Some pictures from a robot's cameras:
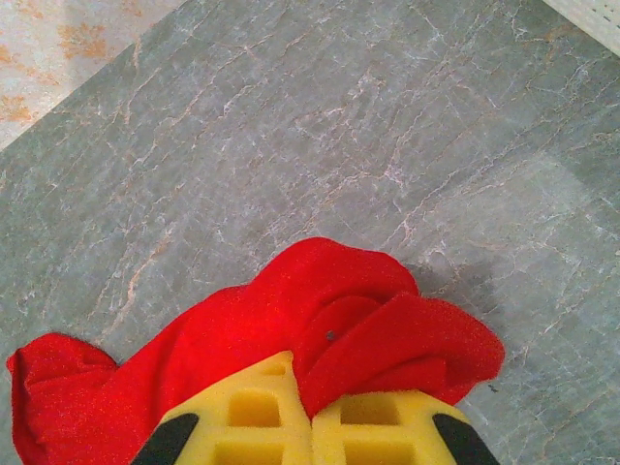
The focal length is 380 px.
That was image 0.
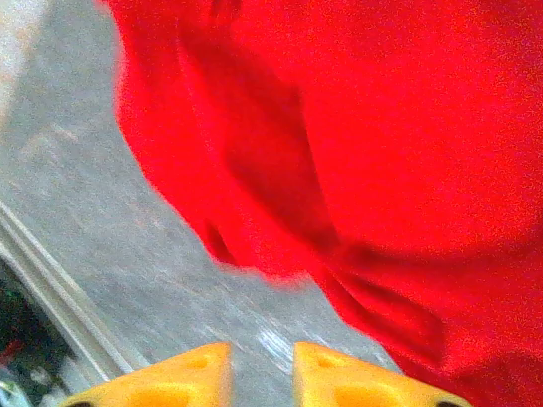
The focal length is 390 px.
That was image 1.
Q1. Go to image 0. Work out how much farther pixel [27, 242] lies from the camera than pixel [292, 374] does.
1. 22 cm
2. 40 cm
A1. 2

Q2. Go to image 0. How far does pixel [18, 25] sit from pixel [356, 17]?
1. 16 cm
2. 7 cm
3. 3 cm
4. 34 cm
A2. 4

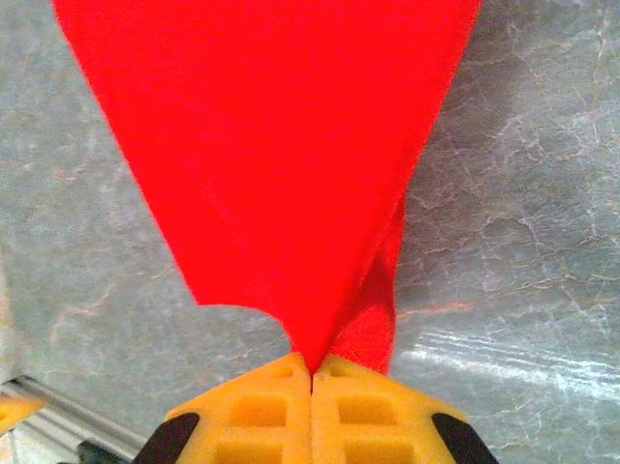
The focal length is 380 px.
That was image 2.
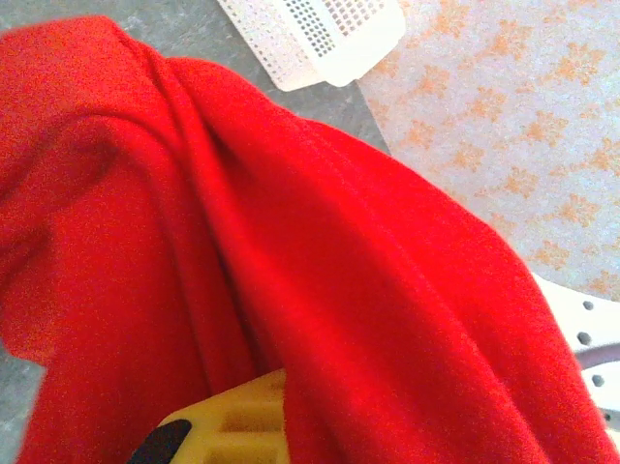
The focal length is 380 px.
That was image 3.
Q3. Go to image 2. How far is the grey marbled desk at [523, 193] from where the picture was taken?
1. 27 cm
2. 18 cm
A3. 2

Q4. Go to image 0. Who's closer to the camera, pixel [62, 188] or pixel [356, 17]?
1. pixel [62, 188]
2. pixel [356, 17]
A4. 2

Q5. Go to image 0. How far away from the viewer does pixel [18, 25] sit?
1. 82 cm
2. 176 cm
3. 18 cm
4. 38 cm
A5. 4

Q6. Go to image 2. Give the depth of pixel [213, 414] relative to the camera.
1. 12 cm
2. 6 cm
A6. 2

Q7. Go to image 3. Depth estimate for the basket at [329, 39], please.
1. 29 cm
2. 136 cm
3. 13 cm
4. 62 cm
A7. 4

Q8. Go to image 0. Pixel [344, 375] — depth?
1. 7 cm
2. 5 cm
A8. 1

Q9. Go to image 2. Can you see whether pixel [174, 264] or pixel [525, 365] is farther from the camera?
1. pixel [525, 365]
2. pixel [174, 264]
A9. 2

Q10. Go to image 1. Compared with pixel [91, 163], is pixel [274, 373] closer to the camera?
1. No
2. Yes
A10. 2

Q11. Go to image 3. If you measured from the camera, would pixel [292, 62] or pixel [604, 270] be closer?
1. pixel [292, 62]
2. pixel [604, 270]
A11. 1

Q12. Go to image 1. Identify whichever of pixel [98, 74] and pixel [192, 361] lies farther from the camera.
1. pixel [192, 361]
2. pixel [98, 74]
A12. 2

